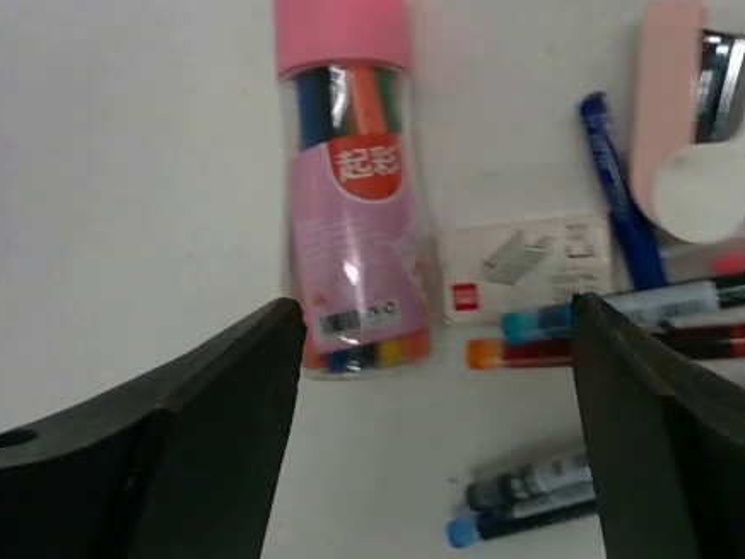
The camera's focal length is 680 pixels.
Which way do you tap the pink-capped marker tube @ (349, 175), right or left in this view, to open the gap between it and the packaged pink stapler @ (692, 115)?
Left
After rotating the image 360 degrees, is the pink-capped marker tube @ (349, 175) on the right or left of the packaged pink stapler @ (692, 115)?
Left
